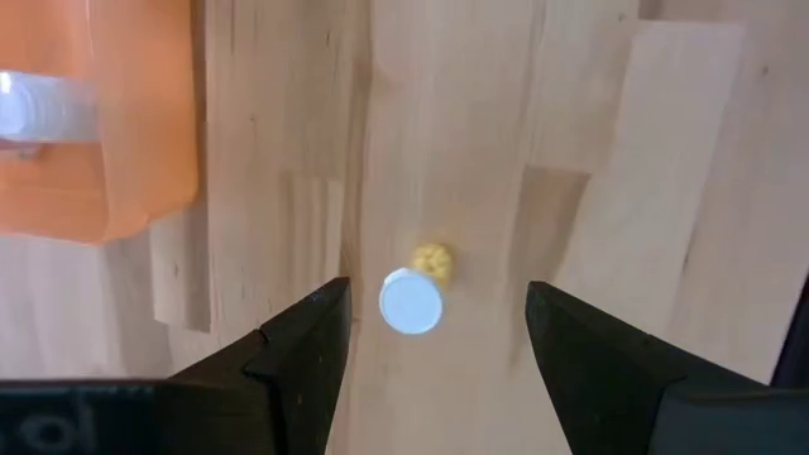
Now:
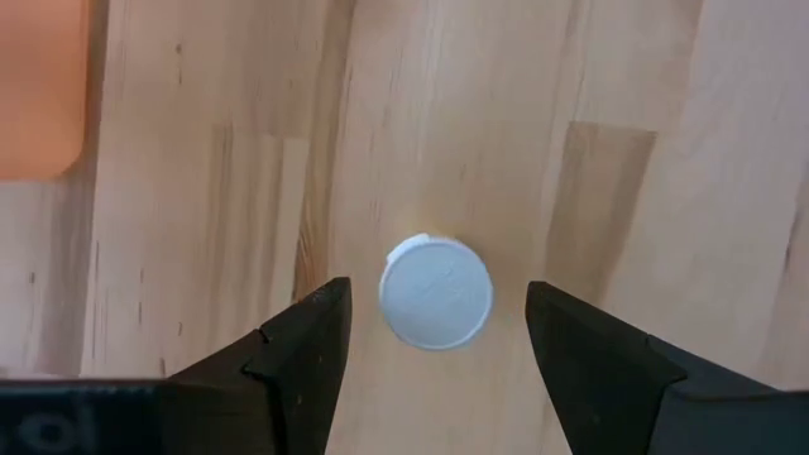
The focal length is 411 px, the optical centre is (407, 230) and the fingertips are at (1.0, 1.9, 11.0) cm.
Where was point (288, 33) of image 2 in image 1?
[325, 107]
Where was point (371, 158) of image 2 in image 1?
[385, 194]
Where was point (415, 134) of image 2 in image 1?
[415, 177]
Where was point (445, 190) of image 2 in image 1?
[437, 216]
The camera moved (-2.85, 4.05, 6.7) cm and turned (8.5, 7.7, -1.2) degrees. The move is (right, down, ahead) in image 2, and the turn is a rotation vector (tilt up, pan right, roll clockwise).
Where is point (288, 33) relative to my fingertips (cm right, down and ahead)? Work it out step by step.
Match in image 1: (325, 107)
Lens distortion: small
Without the rotation = (325, 107) rotated by (-8.5, -7.7, 1.2) degrees = (271, 166)
Parallax in y = 166 − 33 = 133 px
Pixels from centre = 166 − 230 = -64 px
Depth = (focal length × move down − pixels from centre × move ahead) / parallax = (411 × 4.05 − (-64) × 6.7) / 133 = (1664.55 − (-428.8)) / 133 = 2093.35 / 133 = 15.7 cm
Right of the camera = (x − centre x) × depth / focal length = (288 − 407) × 15.7 / 411 = -4.5 cm
Down from the camera = (y − centre y) × depth / focal length = (33 − 230) × 15.7 / 411 = -7.5 cm
From the fingertips = (right, down, depth) − fingertips = (-4.5, -7.5, 15.7) − (1.0, 1.9, 11.0) = (-5.5, -9.4, 4.7) cm
Is that point where the fingertips would close? no
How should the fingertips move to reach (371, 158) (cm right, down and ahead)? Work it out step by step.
Match in image 1: (385, 194)
Lens distortion: small
Without the rotation = (385, 194) rotated by (-8.5, -7.7, 1.2) degrees = (329, 254)
Parallax in y = 254 − 158 = 96 px
Pixels from centre = 254 − 230 = 24 px
Depth = (focal length × move down − pixels from centre × move ahead) / parallax = (411 × 4.05 − 24 × 6.7) / 96 = (1664.55 − 160.8) / 96 = 1503.75 / 96 = 15.7 cm
Right of the camera = (x − centre x) × depth / focal length = (371 − 407) × 15.7 / 411 = -1.4 cm
Down from the camera = (y − centre y) × depth / focal length = (158 − 230) × 15.7 / 411 = -2.8 cm
From the fingertips = (right, down, depth) − fingertips = (-1.4, -2.8, 15.7) − (1.0, 1.9, 11.0) = (-2.4, -4.7, 4.7) cm
Is that point where the fingertips would close? no
